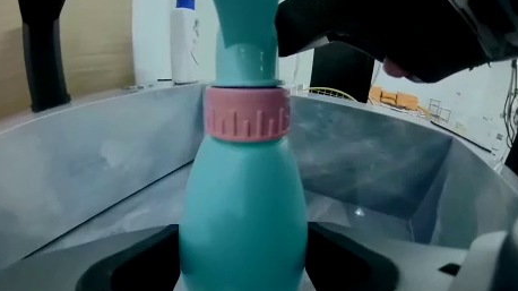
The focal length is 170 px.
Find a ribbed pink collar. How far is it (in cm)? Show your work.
Location: (248, 114)
Edges: (247, 88), (247, 142)
Span in pixels = 142 - 88 = 54 px
Real span ≈ 1.6 cm
Depth = focal length * real span / span in pixels = 170 * 1.6 / 54 = 5.0 cm
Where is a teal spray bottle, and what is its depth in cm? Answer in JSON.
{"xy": [242, 228], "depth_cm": 5.5}
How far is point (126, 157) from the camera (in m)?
0.20
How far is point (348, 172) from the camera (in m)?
0.19
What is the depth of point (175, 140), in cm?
26.2
